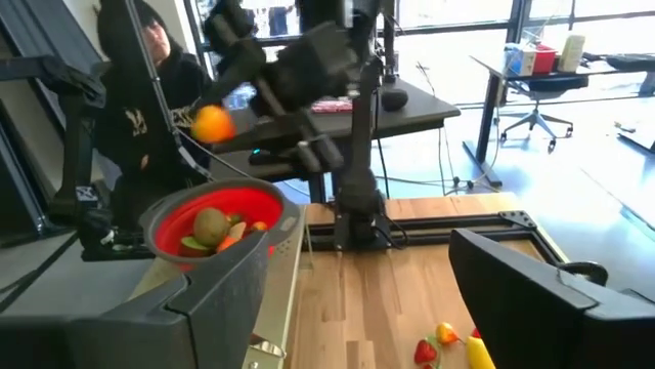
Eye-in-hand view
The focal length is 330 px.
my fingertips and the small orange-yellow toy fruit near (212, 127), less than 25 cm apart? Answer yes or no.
yes

